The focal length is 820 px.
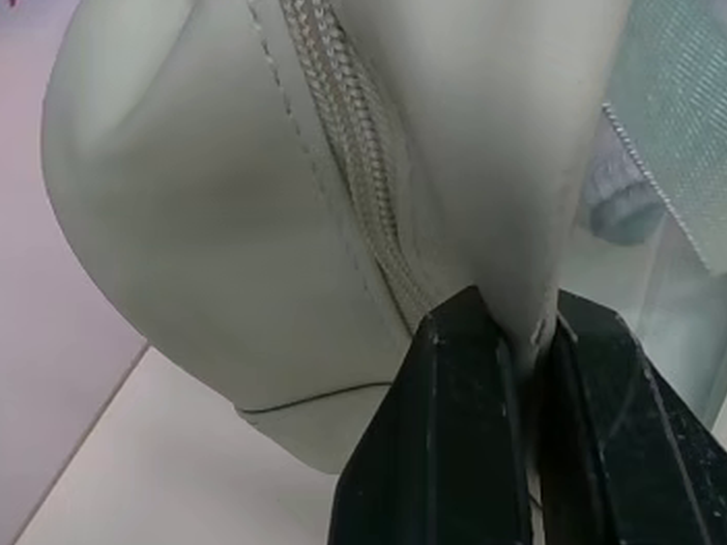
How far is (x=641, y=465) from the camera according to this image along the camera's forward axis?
0.063 meters

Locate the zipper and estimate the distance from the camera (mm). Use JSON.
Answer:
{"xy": [338, 123], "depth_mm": 97}

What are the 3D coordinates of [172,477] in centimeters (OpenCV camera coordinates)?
(-5.7, 6.2, 25.4)

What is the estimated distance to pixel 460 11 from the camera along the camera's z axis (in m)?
0.077

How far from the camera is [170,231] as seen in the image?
0.375 feet

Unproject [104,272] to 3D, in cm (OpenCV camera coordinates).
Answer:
(-3.7, 0.0, 12.2)

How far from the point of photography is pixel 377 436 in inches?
2.79

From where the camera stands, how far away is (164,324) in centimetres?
12.7

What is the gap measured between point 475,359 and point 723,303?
0.153 metres

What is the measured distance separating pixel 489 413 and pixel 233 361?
73 mm

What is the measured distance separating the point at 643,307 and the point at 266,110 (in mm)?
128

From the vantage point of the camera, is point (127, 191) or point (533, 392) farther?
point (127, 191)

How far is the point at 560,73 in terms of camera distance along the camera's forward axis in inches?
2.78

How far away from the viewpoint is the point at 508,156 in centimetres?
7.4

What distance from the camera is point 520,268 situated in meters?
0.078

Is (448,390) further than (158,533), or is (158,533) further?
(158,533)

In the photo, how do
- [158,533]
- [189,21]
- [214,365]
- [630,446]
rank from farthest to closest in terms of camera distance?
[158,533] → [214,365] → [189,21] → [630,446]
